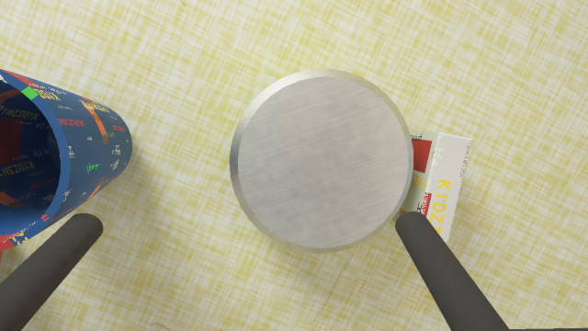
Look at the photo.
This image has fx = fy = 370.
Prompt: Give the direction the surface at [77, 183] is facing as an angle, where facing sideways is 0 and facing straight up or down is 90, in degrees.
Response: 3

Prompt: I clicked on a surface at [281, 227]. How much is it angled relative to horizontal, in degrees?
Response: 0

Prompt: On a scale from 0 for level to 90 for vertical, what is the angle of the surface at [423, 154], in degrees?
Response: 90

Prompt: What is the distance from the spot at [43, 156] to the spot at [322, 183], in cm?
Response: 13.7

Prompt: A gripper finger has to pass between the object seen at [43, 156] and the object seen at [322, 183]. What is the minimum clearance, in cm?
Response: 4.9

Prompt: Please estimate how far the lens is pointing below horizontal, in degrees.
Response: 82

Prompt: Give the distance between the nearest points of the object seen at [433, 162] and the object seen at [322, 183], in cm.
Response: 0.7

